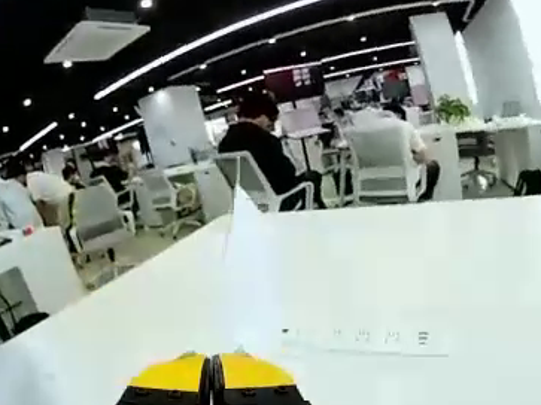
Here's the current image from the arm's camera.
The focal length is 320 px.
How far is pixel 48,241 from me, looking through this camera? approximately 5.6 feet
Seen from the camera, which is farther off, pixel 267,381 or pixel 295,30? pixel 295,30
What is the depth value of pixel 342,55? approximately 19.9 feet
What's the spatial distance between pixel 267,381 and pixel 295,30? approximately 18.8 feet
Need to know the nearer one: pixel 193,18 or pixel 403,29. pixel 193,18
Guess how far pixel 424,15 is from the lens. approximately 14.2 feet
